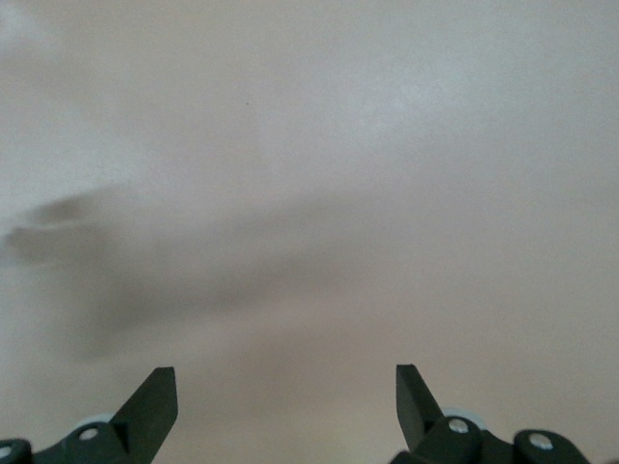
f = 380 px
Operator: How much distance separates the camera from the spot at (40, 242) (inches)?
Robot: 24.4
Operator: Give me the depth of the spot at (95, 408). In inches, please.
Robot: 27.2
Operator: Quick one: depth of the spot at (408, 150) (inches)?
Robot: 21.0
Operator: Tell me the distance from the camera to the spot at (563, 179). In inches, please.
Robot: 20.5
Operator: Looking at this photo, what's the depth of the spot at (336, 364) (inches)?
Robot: 24.5
